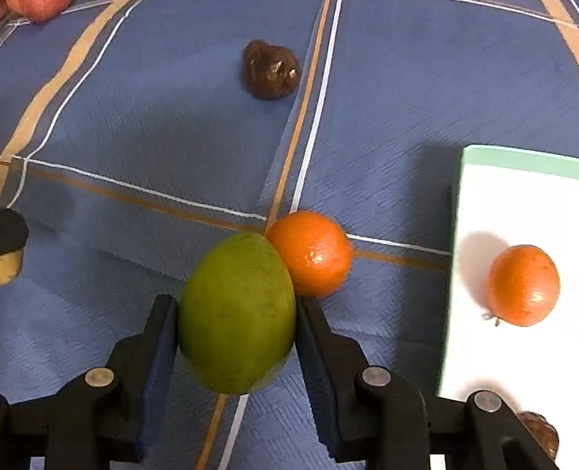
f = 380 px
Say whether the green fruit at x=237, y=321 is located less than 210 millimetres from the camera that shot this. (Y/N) Y.
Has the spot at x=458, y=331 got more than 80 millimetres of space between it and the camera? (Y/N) Y.
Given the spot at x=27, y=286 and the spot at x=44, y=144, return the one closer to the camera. Between the spot at x=27, y=286 and the spot at x=44, y=144, the one that comes first in depth is the spot at x=27, y=286.
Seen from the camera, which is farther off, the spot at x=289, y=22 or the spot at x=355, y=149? Depth comparison of the spot at x=289, y=22 and the spot at x=355, y=149: the farther is the spot at x=289, y=22.
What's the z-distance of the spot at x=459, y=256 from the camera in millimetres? Looking through the camera, the spot at x=459, y=256 is about 166 millimetres away.
